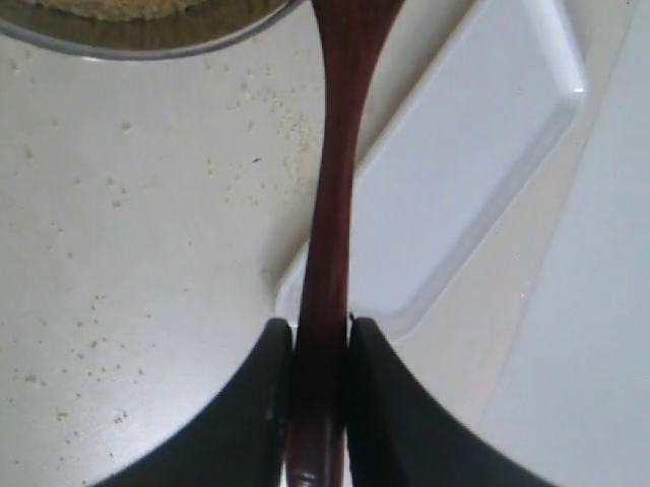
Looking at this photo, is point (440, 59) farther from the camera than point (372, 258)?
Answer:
No
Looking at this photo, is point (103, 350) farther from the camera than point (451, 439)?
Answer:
Yes
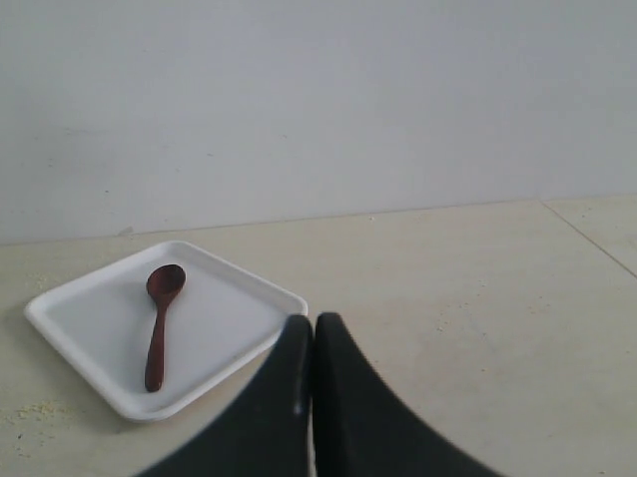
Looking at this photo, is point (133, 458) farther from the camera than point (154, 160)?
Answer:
No
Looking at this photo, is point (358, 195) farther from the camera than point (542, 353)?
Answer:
Yes
